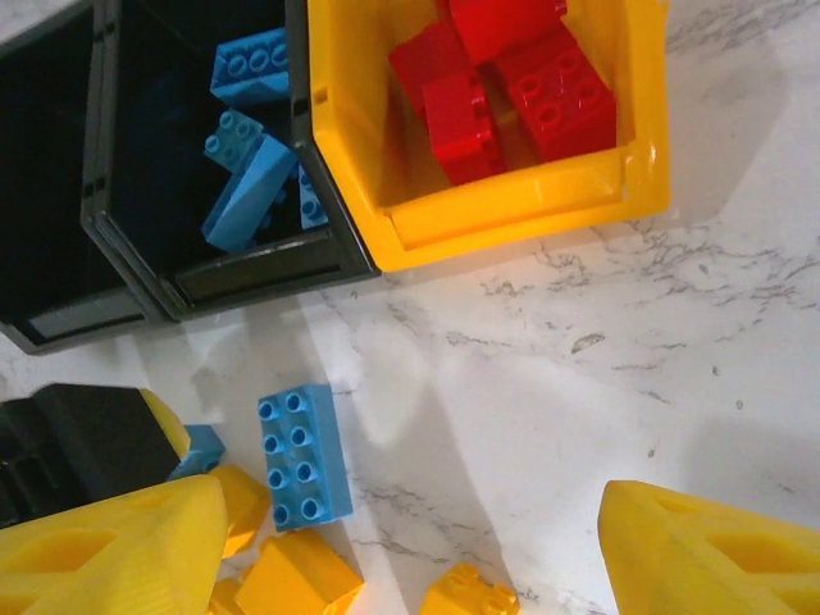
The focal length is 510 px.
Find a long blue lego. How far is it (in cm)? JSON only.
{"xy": [303, 455], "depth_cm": 23.5}
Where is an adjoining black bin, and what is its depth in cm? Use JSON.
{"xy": [255, 270], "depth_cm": 24.2}
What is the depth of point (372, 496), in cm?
23.7
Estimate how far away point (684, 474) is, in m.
0.191
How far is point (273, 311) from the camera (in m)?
0.281
